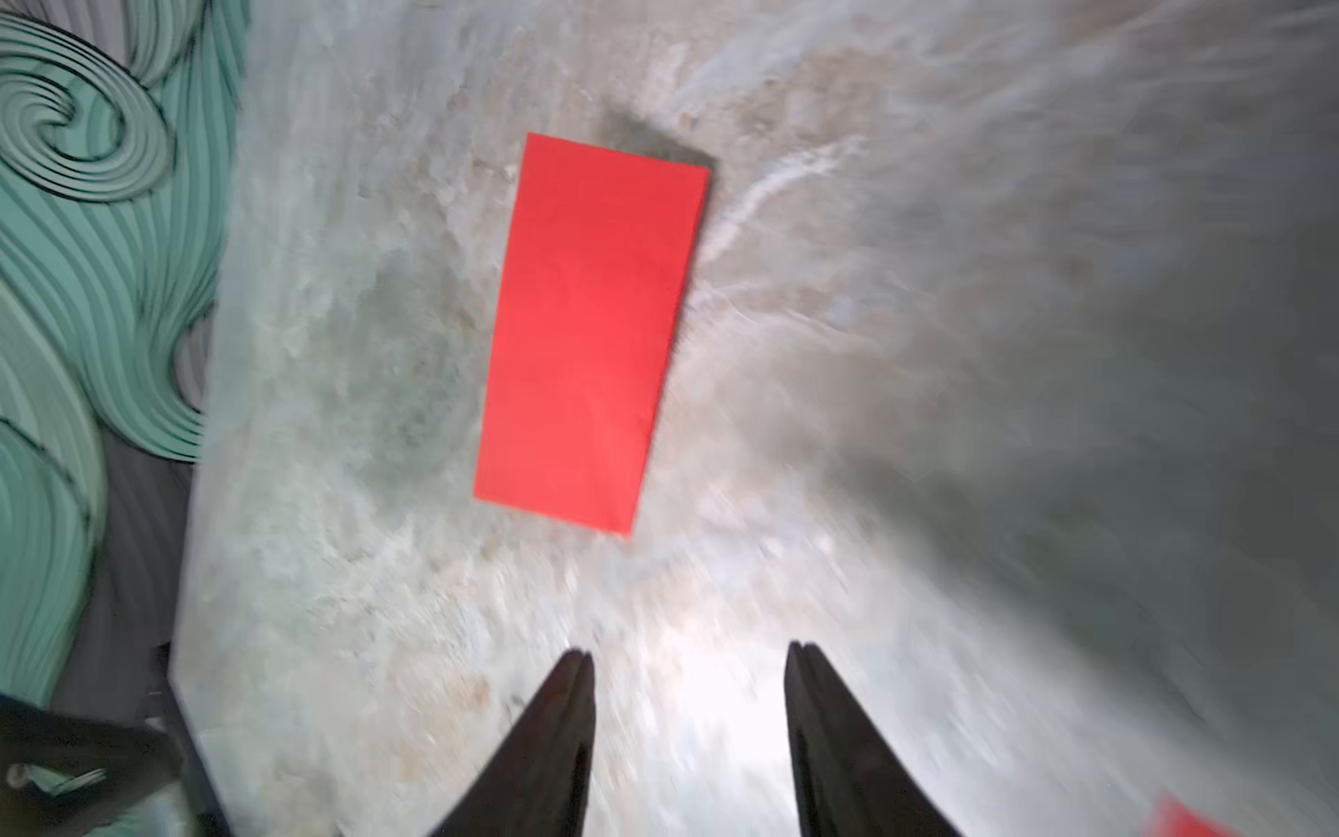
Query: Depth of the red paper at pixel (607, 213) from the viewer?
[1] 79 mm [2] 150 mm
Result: [2]
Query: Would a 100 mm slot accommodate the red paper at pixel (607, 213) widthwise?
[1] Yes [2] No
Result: [1]
